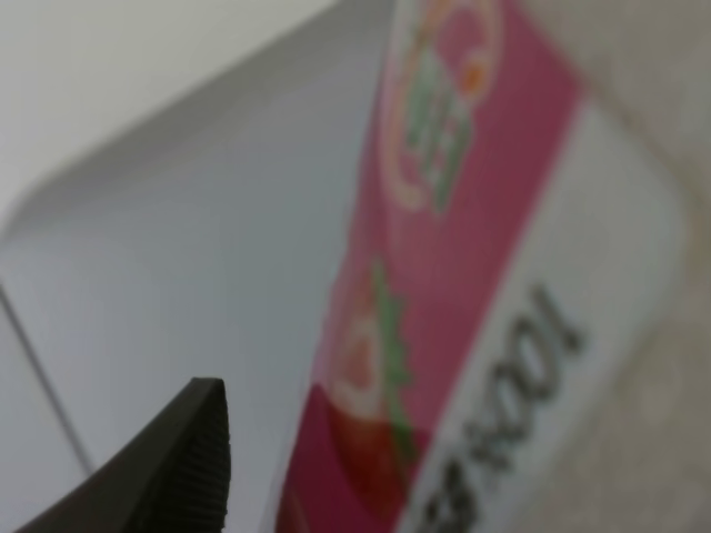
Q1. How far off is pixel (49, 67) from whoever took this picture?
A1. 0.260 metres

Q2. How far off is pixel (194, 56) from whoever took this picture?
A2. 0.295 metres

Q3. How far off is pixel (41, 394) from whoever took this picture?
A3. 0.336 metres

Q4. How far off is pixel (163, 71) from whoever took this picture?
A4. 0.294 metres

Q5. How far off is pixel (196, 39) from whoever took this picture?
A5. 0.288 metres

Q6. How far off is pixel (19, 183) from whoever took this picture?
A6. 0.306 metres

